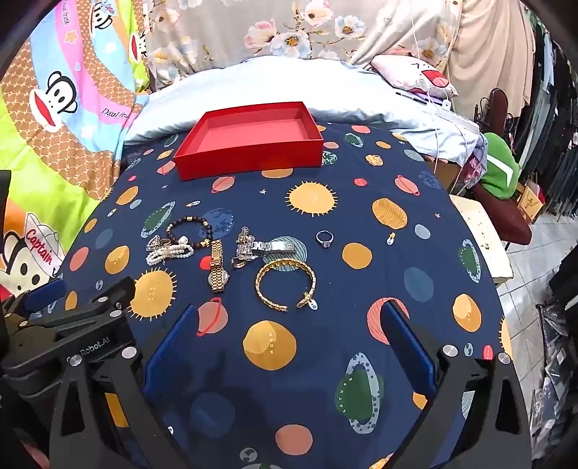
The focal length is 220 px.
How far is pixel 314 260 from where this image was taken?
0.24 m

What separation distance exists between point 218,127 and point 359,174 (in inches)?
14.62

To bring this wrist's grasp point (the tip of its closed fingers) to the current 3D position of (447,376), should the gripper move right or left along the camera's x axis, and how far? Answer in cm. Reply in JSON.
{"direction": "right", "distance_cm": 5.1}

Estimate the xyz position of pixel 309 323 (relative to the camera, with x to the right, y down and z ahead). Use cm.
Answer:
(1.7, 7.4, 19.6)

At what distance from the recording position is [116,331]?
8.1 cm

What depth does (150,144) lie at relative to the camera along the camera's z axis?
48.7 cm

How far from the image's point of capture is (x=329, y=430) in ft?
0.43

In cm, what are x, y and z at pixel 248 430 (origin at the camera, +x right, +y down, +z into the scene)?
(-3.5, 15.5, 13.4)

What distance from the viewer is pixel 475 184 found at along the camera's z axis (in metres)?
0.73

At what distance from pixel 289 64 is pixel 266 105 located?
0.73 m

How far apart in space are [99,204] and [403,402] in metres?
0.57

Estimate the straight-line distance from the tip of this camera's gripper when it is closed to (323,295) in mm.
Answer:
92

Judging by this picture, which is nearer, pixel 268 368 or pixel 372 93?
pixel 268 368

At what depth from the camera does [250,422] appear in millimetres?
139

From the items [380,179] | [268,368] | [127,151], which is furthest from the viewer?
[127,151]

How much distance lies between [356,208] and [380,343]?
177 mm

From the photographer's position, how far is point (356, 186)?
1.051ft

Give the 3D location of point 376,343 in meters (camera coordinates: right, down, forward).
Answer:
(0.079, 0.092, 0.179)

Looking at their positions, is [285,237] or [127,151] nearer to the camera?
[285,237]

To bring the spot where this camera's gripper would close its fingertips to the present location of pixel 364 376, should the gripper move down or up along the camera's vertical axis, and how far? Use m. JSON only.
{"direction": "down", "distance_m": 0.079}

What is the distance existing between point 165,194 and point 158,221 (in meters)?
0.07

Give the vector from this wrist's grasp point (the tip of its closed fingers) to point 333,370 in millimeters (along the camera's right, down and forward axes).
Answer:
(35, 73, 38)

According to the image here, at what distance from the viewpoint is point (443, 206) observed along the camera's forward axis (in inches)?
11.71

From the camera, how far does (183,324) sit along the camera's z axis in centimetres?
9.0

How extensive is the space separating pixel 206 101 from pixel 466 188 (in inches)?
41.76

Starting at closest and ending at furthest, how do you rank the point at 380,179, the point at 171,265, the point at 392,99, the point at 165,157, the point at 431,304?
the point at 431,304 < the point at 171,265 < the point at 380,179 < the point at 165,157 < the point at 392,99
